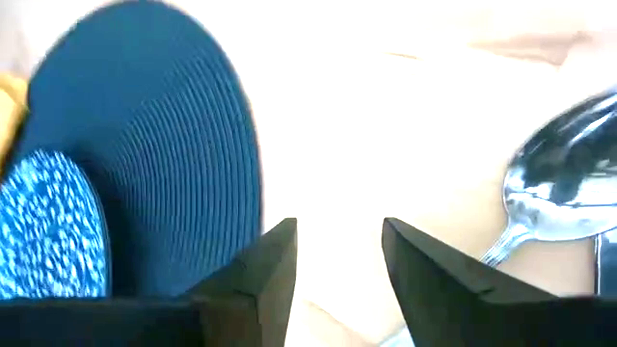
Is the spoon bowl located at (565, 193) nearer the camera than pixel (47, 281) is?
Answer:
yes
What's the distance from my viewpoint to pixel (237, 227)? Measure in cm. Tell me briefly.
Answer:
19 cm or so.
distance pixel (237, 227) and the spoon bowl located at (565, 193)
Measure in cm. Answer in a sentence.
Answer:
The distance is about 16 cm.
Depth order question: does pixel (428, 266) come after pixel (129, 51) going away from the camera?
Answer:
no
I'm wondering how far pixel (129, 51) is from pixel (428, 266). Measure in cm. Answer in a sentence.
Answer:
I'd say 30 cm.
